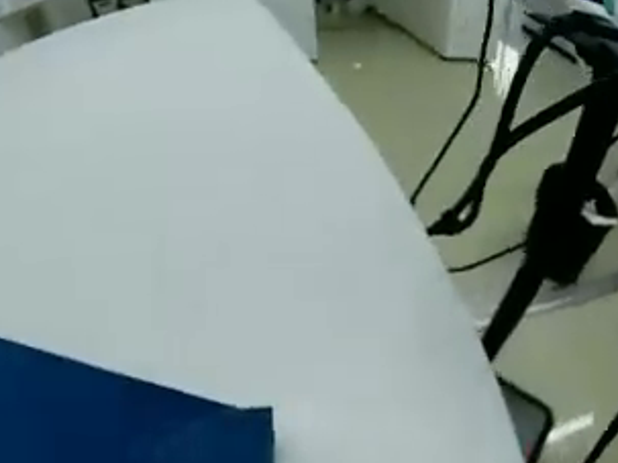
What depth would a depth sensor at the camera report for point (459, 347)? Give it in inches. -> 8.0 in
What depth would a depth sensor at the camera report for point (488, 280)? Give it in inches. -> 51.7 in
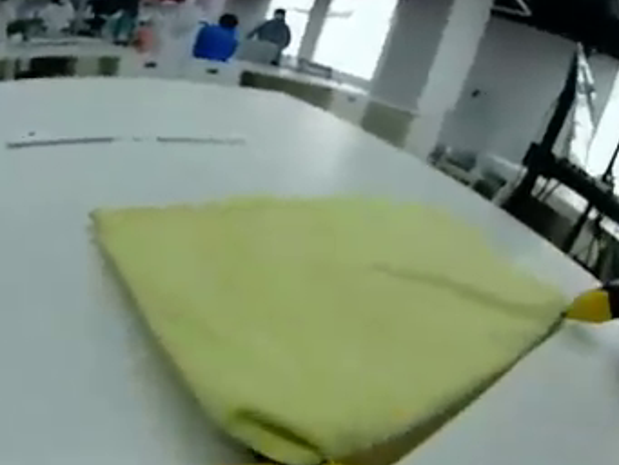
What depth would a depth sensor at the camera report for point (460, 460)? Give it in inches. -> 5.5 in
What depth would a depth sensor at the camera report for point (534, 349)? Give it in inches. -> 9.7 in
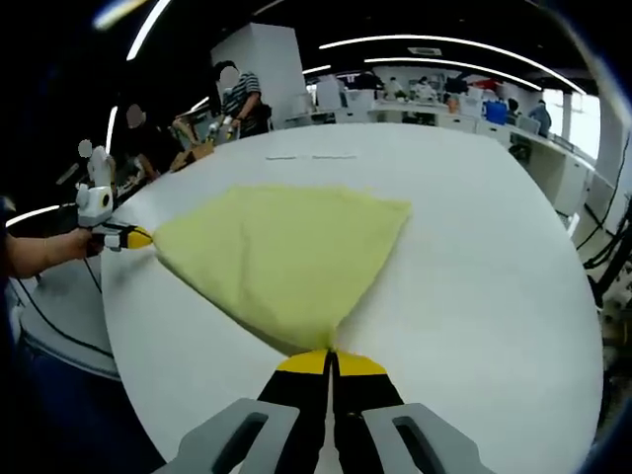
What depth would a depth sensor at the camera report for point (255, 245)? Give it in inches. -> 9.0 in
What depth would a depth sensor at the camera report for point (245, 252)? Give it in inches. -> 8.8 in
